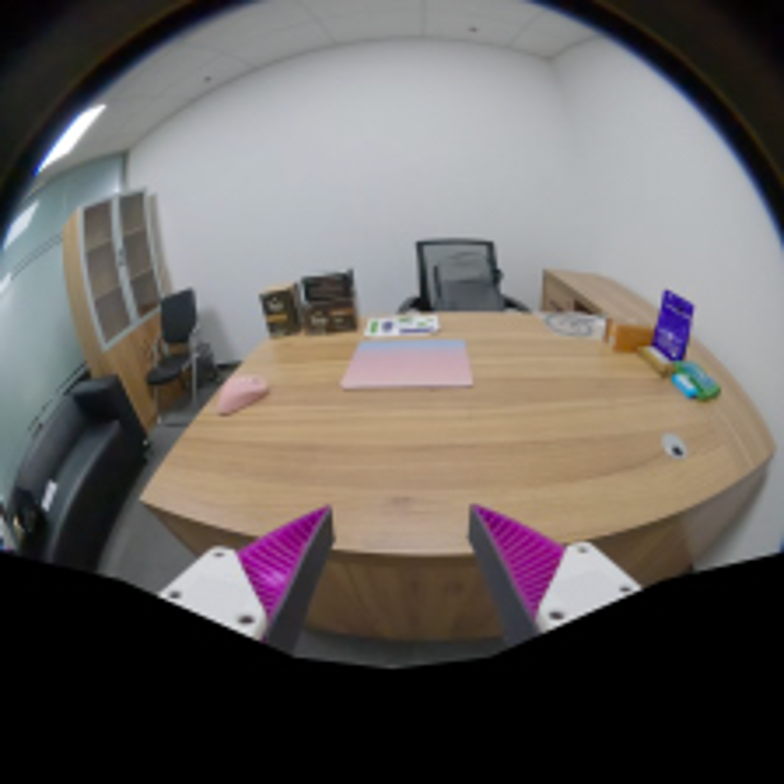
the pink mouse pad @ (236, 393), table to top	32 mm
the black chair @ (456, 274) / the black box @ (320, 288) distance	875 mm
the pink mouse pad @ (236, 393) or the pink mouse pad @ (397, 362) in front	the pink mouse pad @ (236, 393)
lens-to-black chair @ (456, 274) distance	1440 mm
